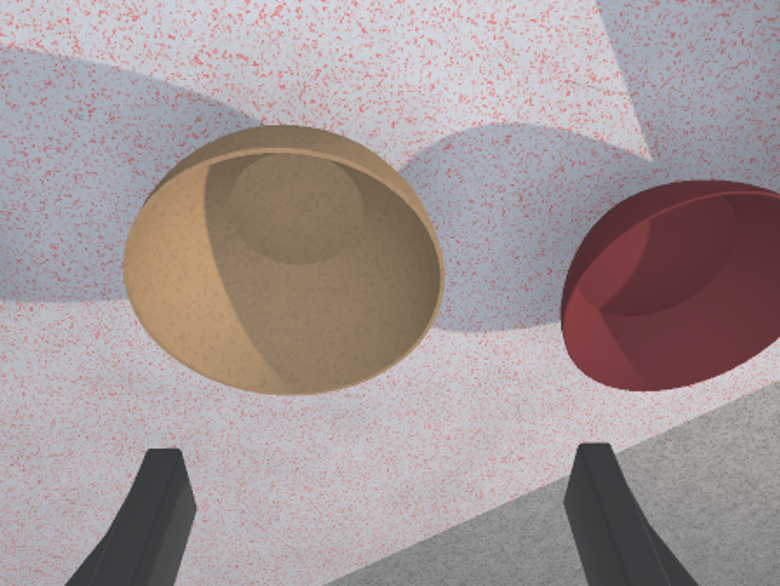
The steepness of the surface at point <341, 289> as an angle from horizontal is 50°.
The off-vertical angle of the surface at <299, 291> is 43°.
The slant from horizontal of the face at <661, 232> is 0°.
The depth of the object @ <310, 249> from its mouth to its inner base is 5.2cm.
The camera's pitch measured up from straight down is 40°.
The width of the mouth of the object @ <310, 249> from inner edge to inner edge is 10.4cm.
